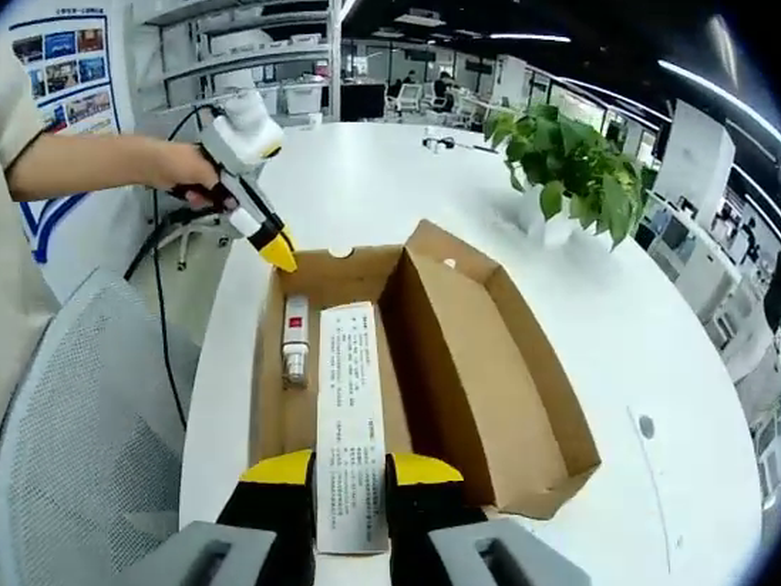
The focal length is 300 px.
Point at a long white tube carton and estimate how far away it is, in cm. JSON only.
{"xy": [350, 427], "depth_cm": 11.1}
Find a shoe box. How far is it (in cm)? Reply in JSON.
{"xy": [464, 370], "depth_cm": 23.1}
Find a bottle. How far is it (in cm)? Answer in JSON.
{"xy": [295, 339], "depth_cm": 32.1}
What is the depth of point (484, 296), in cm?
37.5
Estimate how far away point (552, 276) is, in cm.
45.9
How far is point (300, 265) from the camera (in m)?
0.338
